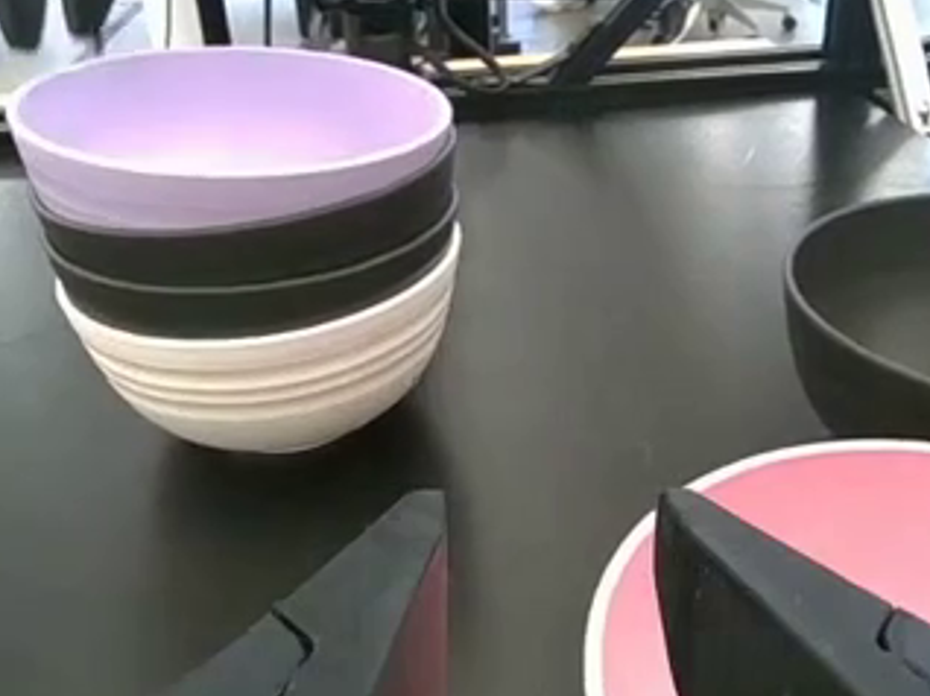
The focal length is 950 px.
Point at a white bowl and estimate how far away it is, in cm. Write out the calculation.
Pixel: (258, 358)
Edge pixels: (107, 377), (441, 335)
Size in the image = √((441 - 107)² + (377 - 335)²) = 337 px
True size ≈ 11.4 cm
Distance from the camera = focal length · true size / size in the image = 950 · 11.4 / 337 = 32.1 cm
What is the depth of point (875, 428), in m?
0.280
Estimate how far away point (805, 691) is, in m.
0.069
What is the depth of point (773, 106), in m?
0.702
